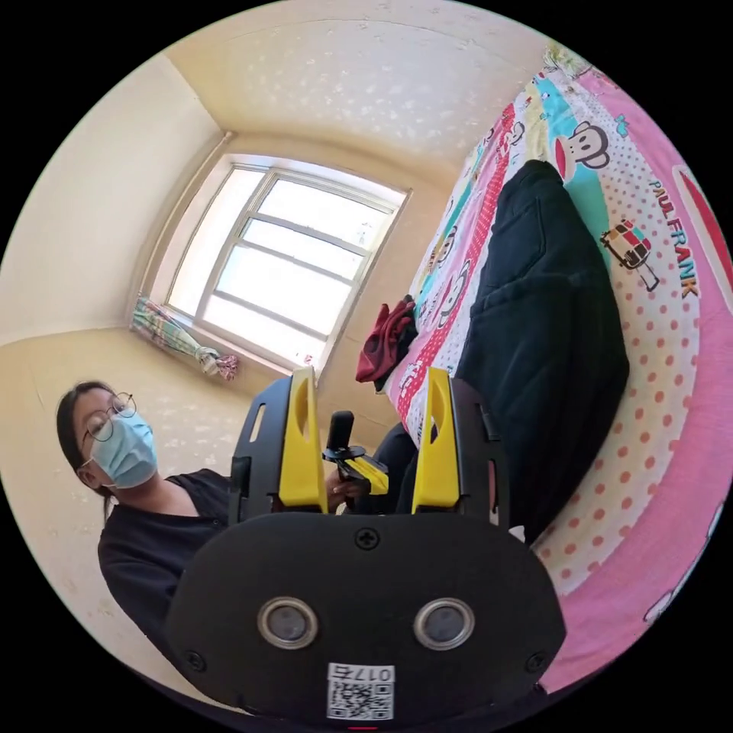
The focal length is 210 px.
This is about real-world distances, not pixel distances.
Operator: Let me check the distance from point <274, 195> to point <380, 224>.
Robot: 42.6 in or so.
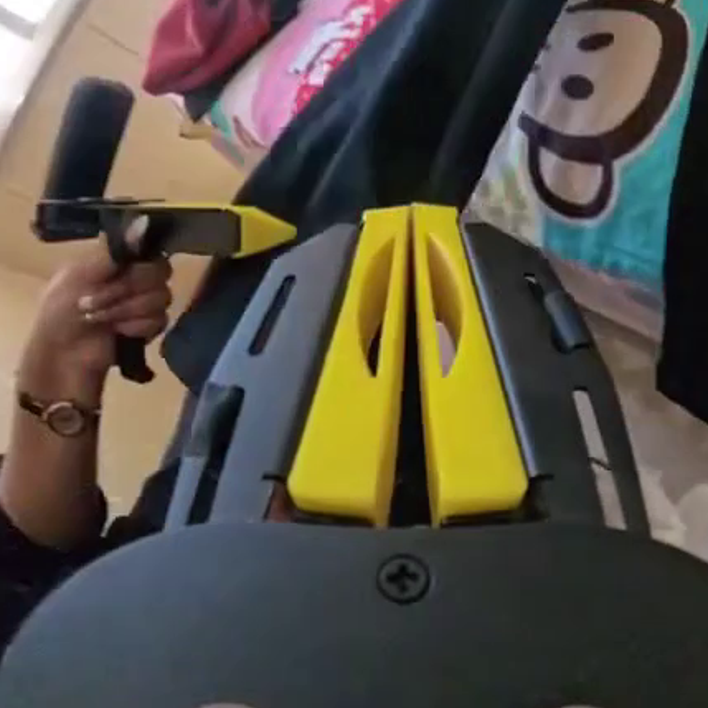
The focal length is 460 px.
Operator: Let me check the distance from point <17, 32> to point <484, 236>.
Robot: 64.0 in or so.
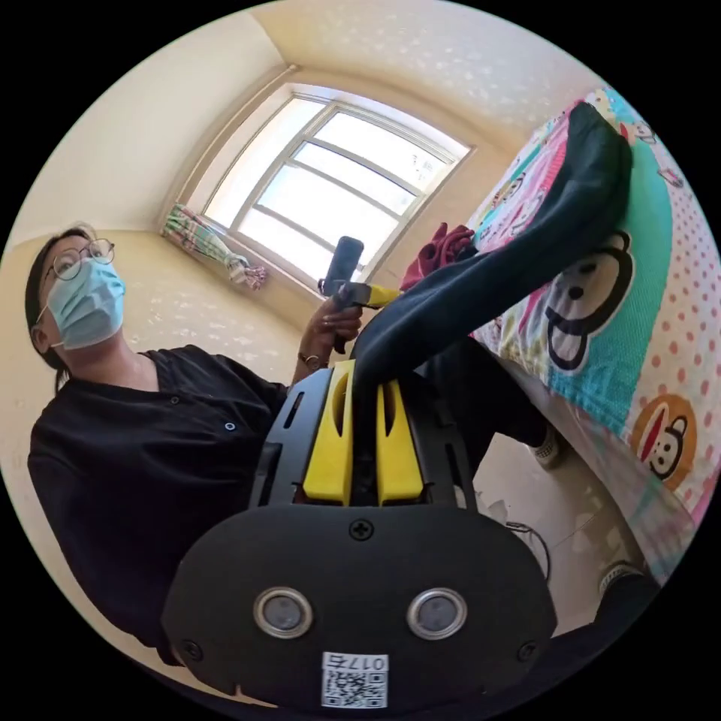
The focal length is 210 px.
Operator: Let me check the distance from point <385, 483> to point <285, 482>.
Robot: 1.3 in or so.
